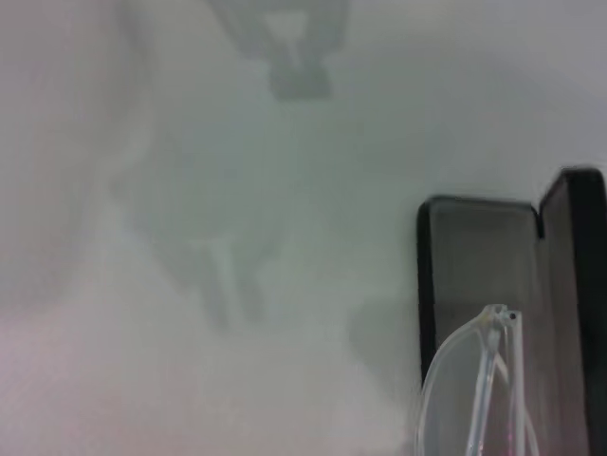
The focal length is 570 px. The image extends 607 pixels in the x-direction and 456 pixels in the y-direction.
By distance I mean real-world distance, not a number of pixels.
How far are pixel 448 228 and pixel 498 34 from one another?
0.133 meters

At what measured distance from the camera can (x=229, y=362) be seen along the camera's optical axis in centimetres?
26.5

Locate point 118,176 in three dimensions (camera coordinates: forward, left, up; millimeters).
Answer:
(270, 89, 25)

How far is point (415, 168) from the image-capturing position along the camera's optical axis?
319 mm

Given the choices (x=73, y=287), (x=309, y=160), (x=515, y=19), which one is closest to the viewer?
(x=73, y=287)

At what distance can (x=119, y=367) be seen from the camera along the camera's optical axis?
25.2cm

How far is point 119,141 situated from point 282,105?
0.084 metres

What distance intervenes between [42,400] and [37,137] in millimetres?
116

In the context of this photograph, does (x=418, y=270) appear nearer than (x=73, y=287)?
No

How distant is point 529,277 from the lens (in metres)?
0.317

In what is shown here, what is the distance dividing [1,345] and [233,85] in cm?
16.2

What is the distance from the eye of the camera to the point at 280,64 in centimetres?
30.7

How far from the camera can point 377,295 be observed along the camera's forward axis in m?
0.295

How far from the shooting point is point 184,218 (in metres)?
0.274

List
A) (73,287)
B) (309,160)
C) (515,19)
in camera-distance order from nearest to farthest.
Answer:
1. (73,287)
2. (309,160)
3. (515,19)

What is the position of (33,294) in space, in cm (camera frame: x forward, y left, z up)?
(24.9, 11.8, -2.8)

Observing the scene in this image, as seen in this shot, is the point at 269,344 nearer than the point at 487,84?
Yes

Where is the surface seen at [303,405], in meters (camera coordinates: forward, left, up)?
(0.272, 0.003, -0.083)

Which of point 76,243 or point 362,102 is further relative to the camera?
point 362,102

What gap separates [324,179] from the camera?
0.987 ft

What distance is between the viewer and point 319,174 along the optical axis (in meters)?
0.300

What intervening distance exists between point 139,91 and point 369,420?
0.195m

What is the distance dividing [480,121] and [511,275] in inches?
3.63
